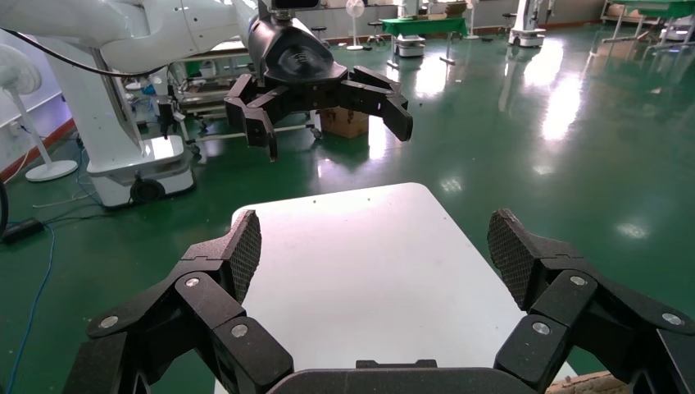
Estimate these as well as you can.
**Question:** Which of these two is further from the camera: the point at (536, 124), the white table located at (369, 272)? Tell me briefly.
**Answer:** The point at (536, 124), by depth.

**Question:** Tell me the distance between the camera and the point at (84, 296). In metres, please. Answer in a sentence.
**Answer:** That's 1.72m.

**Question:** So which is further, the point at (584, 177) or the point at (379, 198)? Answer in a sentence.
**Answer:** It would be the point at (584, 177).

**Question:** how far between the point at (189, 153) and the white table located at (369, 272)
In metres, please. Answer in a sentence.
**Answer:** It comes to 2.06m.

